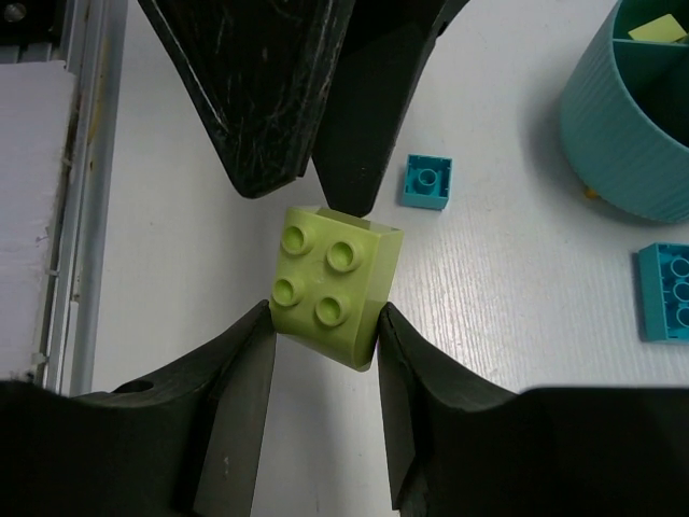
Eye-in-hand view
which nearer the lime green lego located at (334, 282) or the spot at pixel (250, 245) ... the lime green lego located at (334, 282)
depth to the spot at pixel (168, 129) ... 13.6 in
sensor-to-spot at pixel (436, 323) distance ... 11.5 in
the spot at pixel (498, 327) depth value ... 11.4 in
